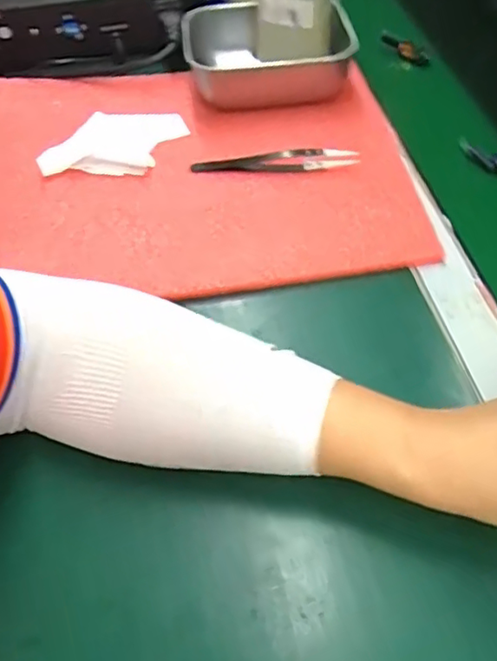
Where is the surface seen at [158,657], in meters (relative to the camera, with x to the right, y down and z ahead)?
(-0.041, 0.149, 0.280)

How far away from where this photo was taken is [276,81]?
0.469 meters

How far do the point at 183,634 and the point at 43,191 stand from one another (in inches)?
12.42

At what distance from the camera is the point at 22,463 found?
31.0 cm

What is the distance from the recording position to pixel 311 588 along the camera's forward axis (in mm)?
281

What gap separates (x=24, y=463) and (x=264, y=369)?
13.2 cm

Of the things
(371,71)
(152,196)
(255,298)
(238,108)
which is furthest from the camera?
(371,71)

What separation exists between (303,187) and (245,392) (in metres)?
0.207

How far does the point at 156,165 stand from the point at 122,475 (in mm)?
246

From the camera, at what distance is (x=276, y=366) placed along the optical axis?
289 mm

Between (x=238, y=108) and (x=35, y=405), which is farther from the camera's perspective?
(x=238, y=108)

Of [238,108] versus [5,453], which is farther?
[238,108]

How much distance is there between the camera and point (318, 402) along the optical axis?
10.82 inches

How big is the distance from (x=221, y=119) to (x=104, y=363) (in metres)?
0.282

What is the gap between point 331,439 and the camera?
0.873ft

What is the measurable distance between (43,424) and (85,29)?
1.258 feet

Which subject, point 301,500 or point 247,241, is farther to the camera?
point 247,241

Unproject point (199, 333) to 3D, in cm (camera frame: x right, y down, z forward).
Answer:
(-2.4, 0.2, 29.8)

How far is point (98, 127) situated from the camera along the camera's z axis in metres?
0.469

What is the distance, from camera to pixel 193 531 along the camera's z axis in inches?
11.65

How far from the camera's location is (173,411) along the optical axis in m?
0.281

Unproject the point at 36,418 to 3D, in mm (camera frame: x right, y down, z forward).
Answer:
(-106, 44, 309)

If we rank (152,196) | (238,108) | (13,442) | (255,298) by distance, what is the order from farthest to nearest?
(238,108) → (152,196) → (255,298) → (13,442)
